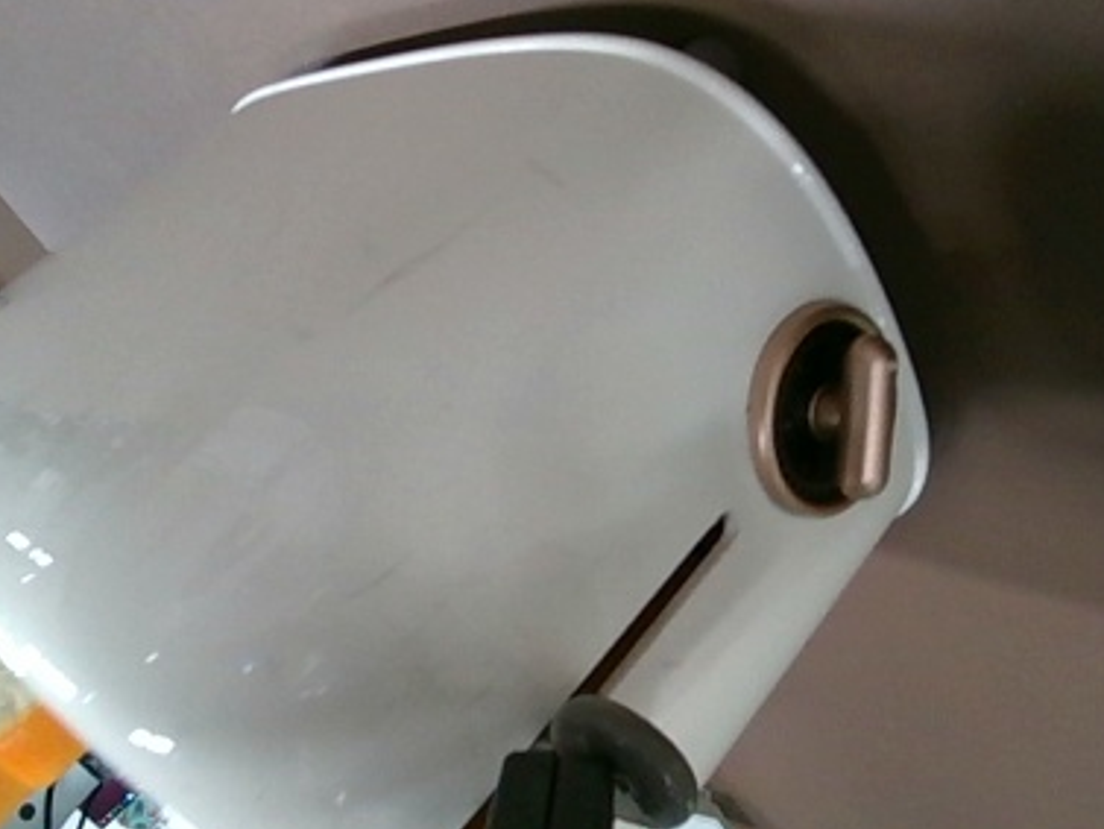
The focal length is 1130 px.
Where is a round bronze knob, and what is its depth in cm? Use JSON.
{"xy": [830, 411], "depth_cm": 20.3}
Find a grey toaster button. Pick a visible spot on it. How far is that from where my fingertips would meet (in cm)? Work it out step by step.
Where the fingertips would meet: pixel (569, 791), depth ~ 15.5 cm
Grey toaster button: pixel (628, 757), depth ~ 14.9 cm
Forward = object depth - fingertip depth = 14.9 - 15.5 = -0.6 cm
Right of the fingertips ~ 0.8 cm
Down from the fingertips ~ -0.7 cm
Distance = sqrt(forward**2 + right**2 + down**2) = sqrt((-0.6)**2 + 0.8**2 + (-0.7)**2) = 1.2 cm
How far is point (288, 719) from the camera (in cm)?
15.3
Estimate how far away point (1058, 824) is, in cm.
36.5
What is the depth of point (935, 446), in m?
0.27
